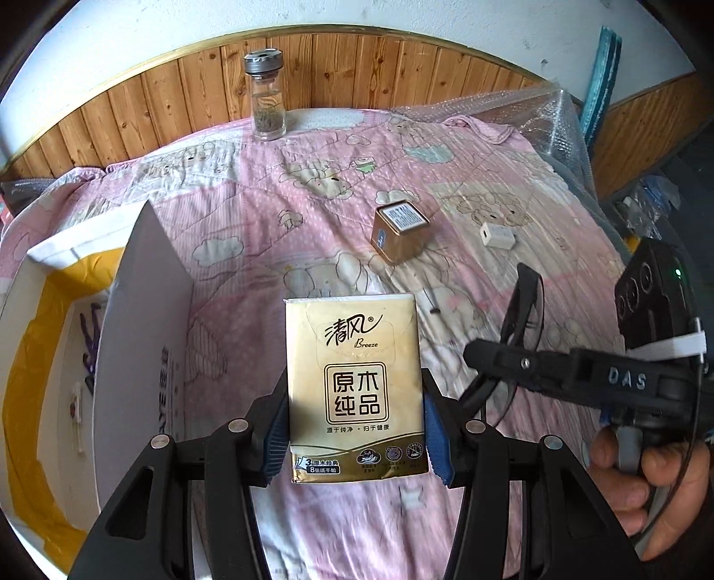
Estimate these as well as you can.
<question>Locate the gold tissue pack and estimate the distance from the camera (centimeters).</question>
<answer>(355,386), 10cm</answer>
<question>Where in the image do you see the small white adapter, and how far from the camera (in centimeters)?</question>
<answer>(496,234), 33cm</answer>
